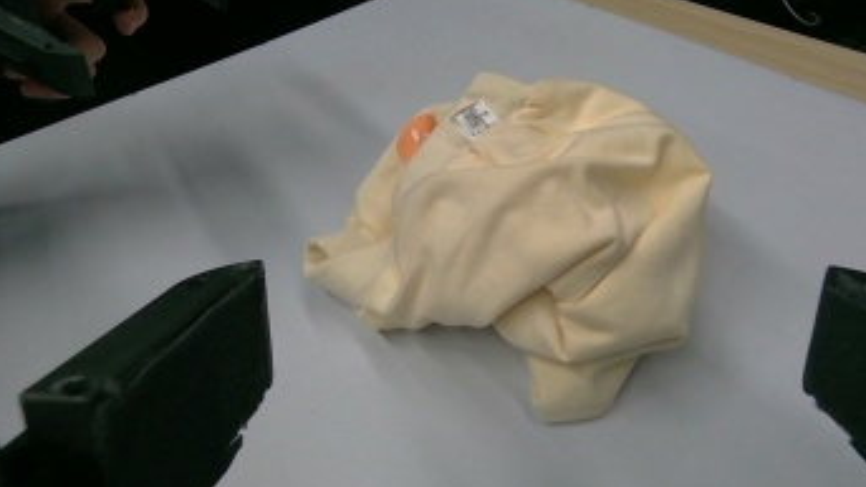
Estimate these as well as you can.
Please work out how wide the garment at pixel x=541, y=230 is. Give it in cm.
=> Around 12.9 cm
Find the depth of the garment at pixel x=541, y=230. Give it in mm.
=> Around 205 mm
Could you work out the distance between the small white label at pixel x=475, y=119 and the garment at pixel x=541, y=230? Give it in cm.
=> Around 7.3 cm
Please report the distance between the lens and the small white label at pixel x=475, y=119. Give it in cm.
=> Around 25.1 cm
